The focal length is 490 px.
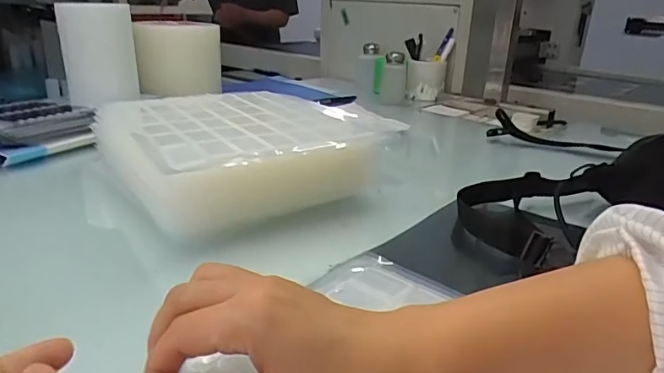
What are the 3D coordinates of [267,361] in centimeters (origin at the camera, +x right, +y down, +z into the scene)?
(-2.9, 7.8, 21.8)

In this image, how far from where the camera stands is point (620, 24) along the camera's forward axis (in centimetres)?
193.4

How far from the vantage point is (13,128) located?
2.136 feet

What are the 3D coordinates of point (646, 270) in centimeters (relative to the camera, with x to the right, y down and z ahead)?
(16.2, 4.3, 25.3)

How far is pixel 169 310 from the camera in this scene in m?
0.243

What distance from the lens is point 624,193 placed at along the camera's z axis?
0.544m

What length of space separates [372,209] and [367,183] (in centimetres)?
4.2

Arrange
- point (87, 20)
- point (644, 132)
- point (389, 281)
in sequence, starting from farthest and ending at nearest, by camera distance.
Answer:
point (644, 132), point (87, 20), point (389, 281)

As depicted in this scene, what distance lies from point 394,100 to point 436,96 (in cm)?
10.0

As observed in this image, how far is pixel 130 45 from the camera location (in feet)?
2.754

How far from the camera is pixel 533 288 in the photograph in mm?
275

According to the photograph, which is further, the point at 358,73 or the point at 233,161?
the point at 358,73

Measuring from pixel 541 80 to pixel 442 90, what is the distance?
84.3 cm

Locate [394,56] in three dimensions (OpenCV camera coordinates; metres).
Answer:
(0.140, -0.291, 1.093)

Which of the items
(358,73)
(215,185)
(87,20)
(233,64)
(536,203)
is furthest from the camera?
(233,64)

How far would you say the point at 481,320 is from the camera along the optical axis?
245 millimetres

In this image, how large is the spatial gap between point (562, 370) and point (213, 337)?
0.176 m

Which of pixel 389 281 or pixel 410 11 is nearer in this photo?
pixel 389 281

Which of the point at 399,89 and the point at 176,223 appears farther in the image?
the point at 399,89

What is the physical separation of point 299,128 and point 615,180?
35.1 cm

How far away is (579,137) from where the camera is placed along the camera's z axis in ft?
3.336

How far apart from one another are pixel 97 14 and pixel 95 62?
99 millimetres

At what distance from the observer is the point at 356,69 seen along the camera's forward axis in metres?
1.363
